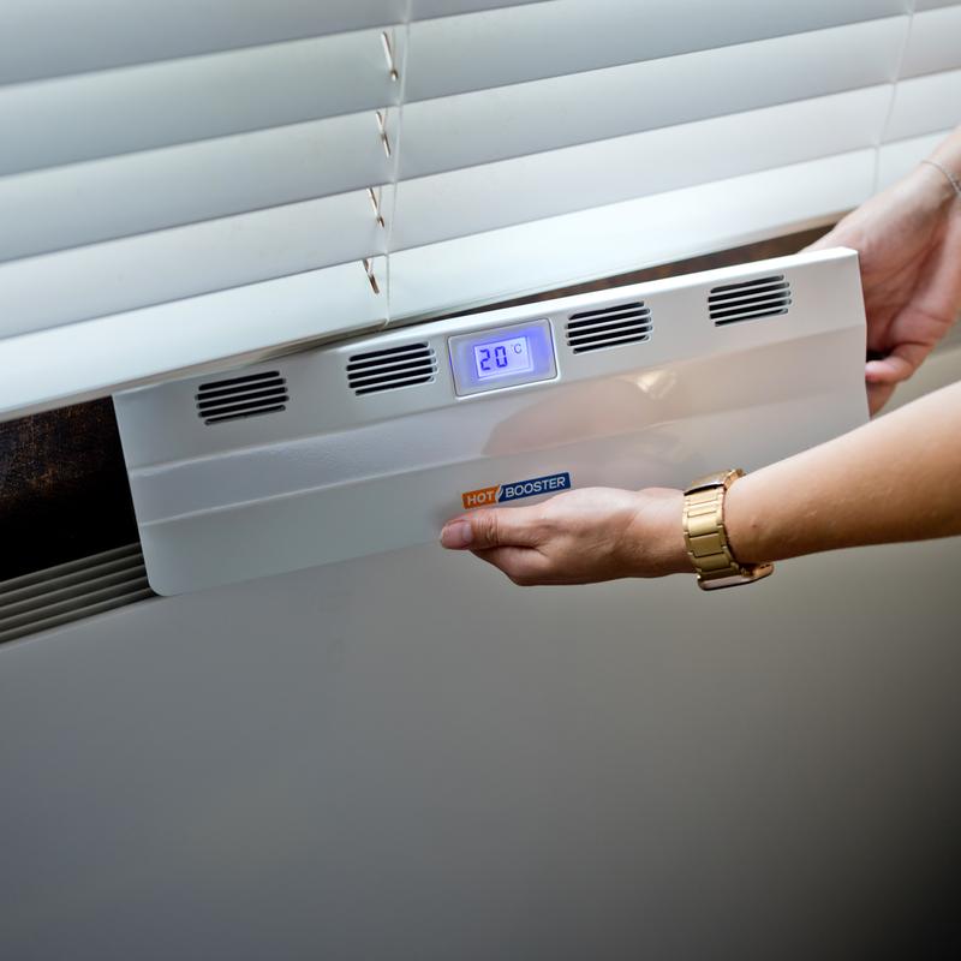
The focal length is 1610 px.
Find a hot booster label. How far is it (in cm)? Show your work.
Pixel: (517, 490)
Opposite edges: (463, 501), (569, 479)
Size in the image = √((569 − 463)² + (501 − 479)²) = 108 px
Physical size ≈ 6.7 cm
Depth = focal length × physical size / size in the image = 1610 × 6.7 / 108 = 99.9 cm
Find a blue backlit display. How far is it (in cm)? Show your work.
Pixel: (502, 357)
Opposite edges: (452, 368), (553, 346)
Size in the image = √((553 − 452)² + (368 − 346)²) = 103 px
Physical size ≈ 6.3 cm
Depth = focal length × physical size / size in the image = 1610 × 6.3 / 103 = 98.5 cm
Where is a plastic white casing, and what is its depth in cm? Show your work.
Pixel: (487, 435)
Opposite edges: (138, 507), (859, 339)
Size in the image = √((859 − 138)² + (507 − 339)²) = 740 px
Physical size ≈ 45.2 cm
Depth = focal length × physical size / size in the image = 1610 × 45.2 / 740 = 98.3 cm
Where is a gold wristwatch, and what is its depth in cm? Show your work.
Pixel: (714, 535)
Opposite edges: (700, 478), (727, 586)
Size in the image = √((727 − 700)² + (586 − 478)²) = 111 px
Physical size ≈ 6.6 cm
Depth = focal length × physical size / size in the image = 1610 × 6.6 / 111 = 95.7 cm
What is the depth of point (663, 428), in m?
1.010
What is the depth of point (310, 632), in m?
1.091
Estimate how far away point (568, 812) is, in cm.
122.1
